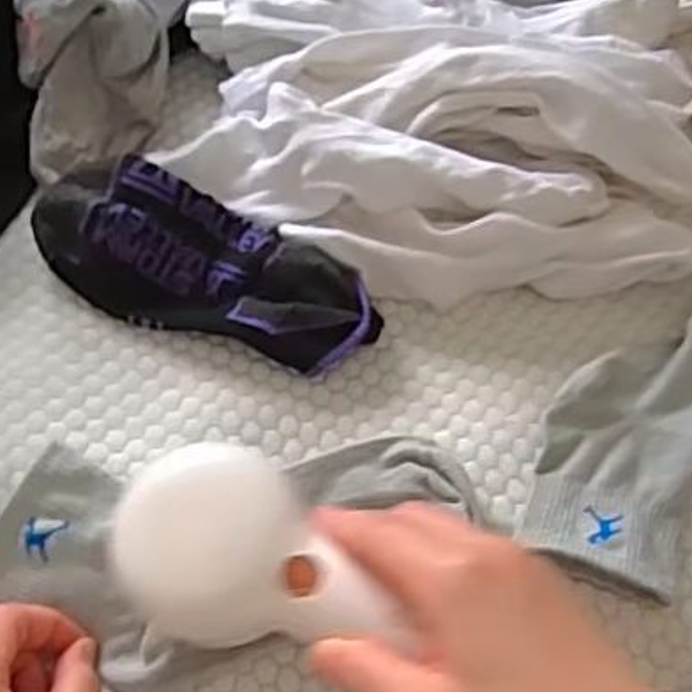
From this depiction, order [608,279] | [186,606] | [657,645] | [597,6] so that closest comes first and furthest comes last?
[186,606]
[657,645]
[608,279]
[597,6]

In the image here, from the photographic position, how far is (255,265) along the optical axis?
20.01 inches

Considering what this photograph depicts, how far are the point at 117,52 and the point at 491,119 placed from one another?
206 millimetres

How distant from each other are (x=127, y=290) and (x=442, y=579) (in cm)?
25.0

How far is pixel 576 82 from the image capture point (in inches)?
19.44

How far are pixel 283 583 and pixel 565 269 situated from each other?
220 mm

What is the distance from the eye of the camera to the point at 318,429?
482 millimetres

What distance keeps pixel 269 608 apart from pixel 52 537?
0.394 feet

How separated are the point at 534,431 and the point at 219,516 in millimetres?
168

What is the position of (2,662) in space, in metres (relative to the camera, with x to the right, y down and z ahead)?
(-0.133, 0.123, 0.389)

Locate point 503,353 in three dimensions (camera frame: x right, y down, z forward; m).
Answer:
(0.081, 0.004, 0.506)

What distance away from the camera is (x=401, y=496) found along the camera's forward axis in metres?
0.452

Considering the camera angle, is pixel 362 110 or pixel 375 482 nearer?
pixel 375 482

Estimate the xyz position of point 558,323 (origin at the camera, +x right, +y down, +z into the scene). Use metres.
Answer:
(0.110, -0.011, 0.513)

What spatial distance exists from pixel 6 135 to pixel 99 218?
96 mm

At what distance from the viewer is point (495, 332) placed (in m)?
0.513

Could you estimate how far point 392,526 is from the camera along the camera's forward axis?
37.0cm

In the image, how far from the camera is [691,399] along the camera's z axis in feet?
1.573

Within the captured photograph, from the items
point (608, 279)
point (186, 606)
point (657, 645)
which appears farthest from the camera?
point (608, 279)

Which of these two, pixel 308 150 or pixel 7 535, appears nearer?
pixel 7 535

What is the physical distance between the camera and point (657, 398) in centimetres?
48.0

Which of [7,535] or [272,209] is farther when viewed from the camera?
[272,209]

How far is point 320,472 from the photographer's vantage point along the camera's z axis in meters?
0.465
